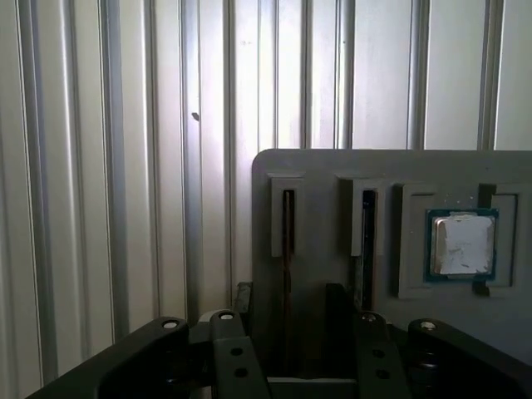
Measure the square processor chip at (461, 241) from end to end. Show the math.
Physical span ≈ 3.5 cm
Opposite edges: (461, 210), (461, 279)
Span in pixels = 279 − 210 = 69 px
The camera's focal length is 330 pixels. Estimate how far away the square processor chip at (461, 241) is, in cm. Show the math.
Distance from the camera = focal length × physical span ÷ span in pixels = 330 × 3.5 ÷ 69 = 16.7 cm
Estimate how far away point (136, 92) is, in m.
0.167
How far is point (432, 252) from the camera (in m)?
0.161
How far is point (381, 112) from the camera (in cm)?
17.2
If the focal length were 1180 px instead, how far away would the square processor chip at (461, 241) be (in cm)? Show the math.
Distance from the camera = focal length × physical span ÷ span in pixels = 1180 × 3.5 ÷ 69 = 59.9 cm
